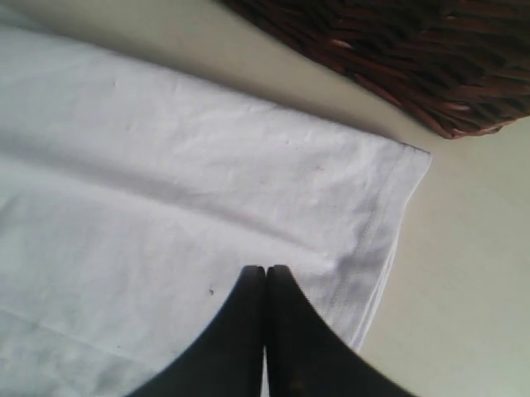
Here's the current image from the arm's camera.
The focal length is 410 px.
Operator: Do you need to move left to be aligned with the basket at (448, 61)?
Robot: no
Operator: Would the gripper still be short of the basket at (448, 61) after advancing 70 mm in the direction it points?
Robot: yes
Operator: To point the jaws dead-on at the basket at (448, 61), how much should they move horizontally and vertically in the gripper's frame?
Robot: right: 96 mm; up: 56 mm
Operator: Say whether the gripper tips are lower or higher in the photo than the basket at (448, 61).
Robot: lower
